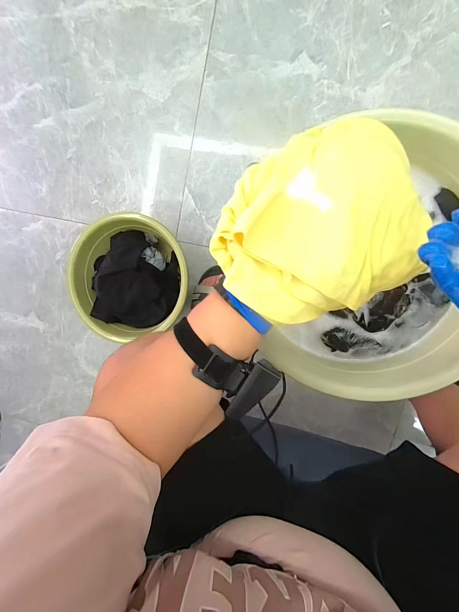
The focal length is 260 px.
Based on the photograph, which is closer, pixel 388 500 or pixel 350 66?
pixel 388 500

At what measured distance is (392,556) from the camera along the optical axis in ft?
1.140

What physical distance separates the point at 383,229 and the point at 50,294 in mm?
1070

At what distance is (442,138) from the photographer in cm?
36.9

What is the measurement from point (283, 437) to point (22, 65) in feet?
4.750

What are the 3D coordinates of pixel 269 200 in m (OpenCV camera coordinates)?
(0.035, -0.091, 0.229)

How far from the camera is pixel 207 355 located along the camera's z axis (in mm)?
270

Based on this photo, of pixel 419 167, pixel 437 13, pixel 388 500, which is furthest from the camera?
pixel 437 13

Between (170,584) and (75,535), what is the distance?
0.345ft

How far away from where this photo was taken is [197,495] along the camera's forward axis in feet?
1.256

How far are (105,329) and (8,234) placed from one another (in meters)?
0.564

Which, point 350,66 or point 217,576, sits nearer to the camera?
point 217,576

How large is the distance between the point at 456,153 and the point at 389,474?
0.467 metres

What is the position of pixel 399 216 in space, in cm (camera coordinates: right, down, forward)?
(16.9, -8.9, 26.2)

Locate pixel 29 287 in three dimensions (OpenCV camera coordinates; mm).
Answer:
(-741, -70, 981)

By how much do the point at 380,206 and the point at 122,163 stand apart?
2.957 ft

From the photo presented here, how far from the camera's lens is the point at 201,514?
0.377m

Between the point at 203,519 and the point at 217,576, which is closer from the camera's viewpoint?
the point at 217,576

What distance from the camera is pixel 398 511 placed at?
36.3cm

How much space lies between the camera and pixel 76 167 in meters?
0.919

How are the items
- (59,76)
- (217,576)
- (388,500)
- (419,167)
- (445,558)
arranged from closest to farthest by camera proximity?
(217,576) → (445,558) → (388,500) → (419,167) → (59,76)

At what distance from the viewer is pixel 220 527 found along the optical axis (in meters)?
0.363

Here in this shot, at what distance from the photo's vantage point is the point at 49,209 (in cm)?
93.7
